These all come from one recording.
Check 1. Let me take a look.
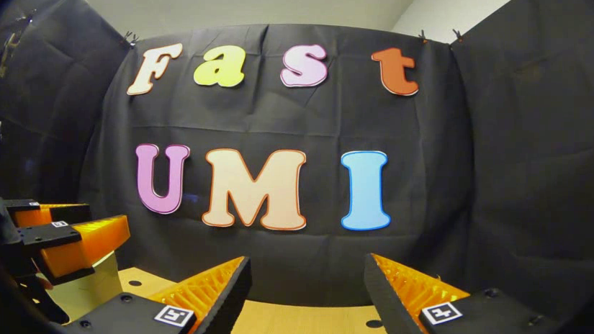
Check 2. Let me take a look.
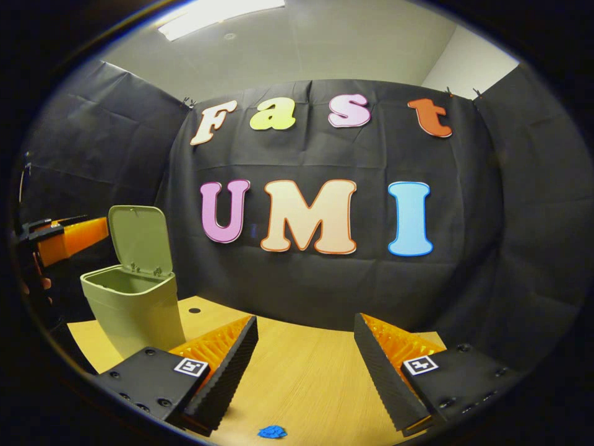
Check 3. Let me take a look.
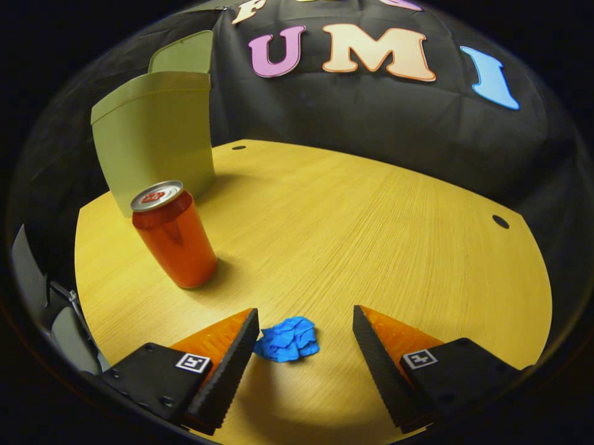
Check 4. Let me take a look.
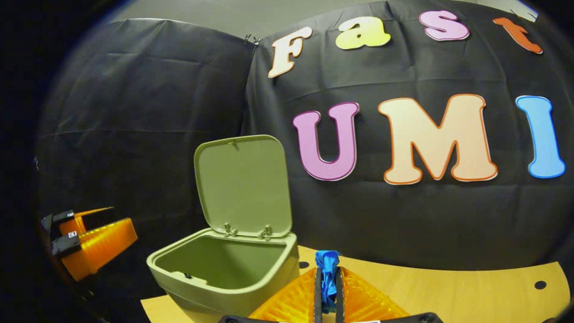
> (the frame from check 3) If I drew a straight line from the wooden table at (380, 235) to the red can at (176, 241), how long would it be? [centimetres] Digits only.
26.4
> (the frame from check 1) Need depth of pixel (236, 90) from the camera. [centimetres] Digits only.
86.2
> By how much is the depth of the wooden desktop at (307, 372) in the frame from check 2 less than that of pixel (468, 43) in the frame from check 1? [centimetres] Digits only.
32.8
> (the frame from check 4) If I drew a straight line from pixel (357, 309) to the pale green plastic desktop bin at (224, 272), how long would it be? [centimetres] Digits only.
40.2
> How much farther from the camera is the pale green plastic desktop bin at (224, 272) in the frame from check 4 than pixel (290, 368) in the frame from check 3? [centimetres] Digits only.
24.3
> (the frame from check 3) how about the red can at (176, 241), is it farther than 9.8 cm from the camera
yep
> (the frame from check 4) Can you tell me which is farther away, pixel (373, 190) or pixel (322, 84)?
pixel (322, 84)
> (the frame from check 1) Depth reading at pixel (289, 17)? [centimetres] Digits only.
201.6
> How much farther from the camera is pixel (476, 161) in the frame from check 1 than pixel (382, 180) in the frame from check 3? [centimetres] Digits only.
24.7
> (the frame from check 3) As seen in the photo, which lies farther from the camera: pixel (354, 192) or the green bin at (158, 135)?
pixel (354, 192)
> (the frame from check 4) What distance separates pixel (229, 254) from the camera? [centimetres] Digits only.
37.2
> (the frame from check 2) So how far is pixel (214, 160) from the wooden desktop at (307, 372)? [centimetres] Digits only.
104.5
